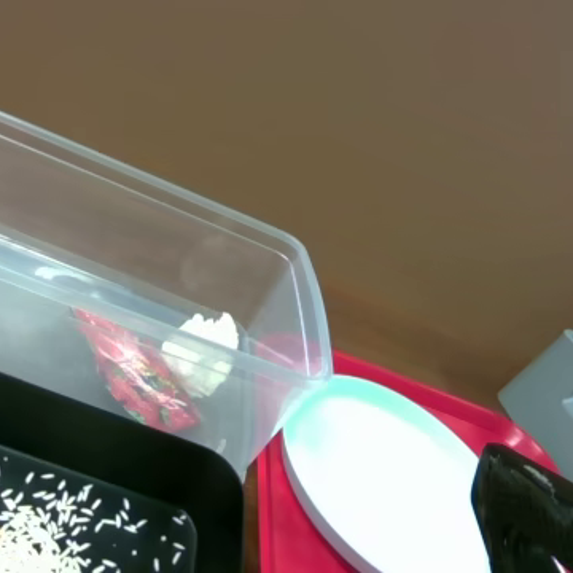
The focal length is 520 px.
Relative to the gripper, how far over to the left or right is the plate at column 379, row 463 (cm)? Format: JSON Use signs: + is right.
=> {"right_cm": 11.3}
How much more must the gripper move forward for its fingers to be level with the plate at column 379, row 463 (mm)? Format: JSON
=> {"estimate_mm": 215}
